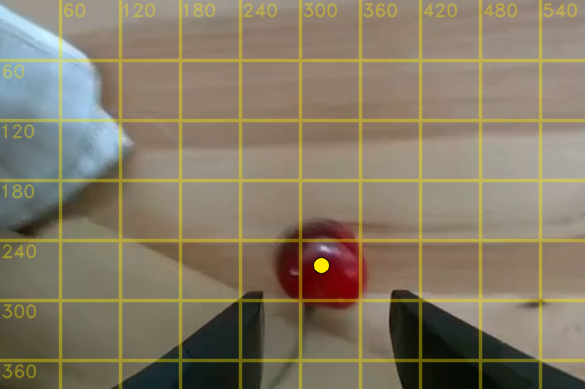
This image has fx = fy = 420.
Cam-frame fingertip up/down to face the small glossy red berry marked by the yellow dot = up
